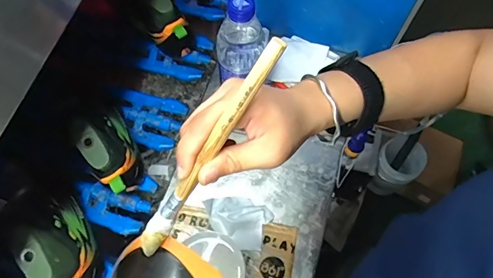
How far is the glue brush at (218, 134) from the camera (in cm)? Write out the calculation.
Opposite edges: (283, 40), (143, 252)
True span parallel to the image plane ≈ 17.1 cm
Span in pixels = √((283 − 143)² + (252 − 40)²) = 254 px
Focal length ≈ 400 px
Distance from the camera = focal length × true span / span in pixels = 400 × 17.1 / 254 = 26.9 cm
